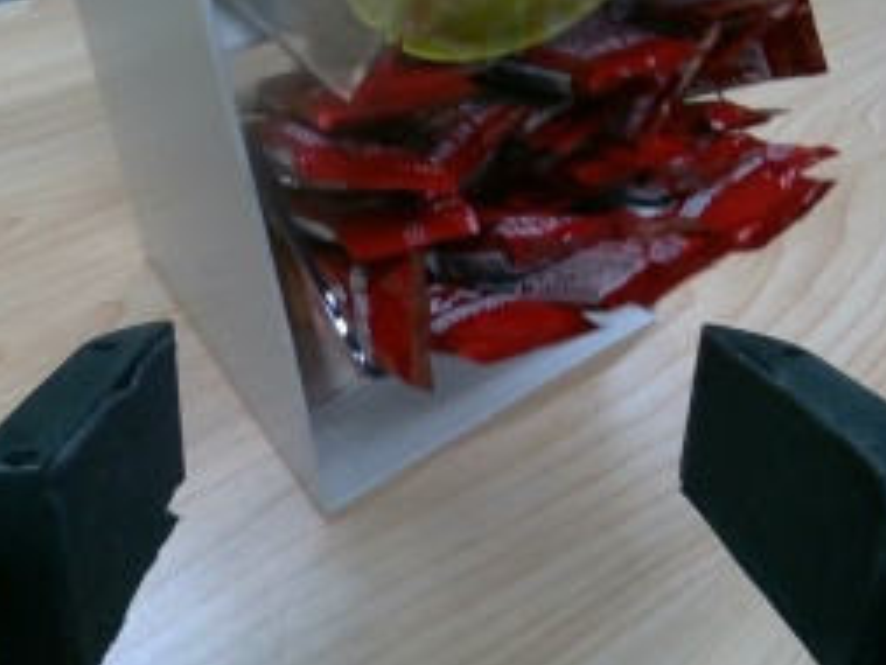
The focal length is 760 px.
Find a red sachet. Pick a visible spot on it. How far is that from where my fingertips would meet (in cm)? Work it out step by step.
Where the fingertips would meet: at (430, 373), depth ≈ 11.2 cm
Red sachet: at (488, 327), depth ≈ 13.8 cm
Forward = object depth - fingertip depth = 13.8 - 11.2 = 2.6 cm
Right of the fingertips ≈ 1.3 cm
Down from the fingertips ≈ -0.7 cm
Straight-line distance = √(forward² + right² + down²) = √(2.6² + 1.3² + (-0.7)²) = 3.0 cm
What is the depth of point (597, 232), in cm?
15.1
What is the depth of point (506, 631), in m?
0.20
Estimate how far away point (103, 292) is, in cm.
26.9
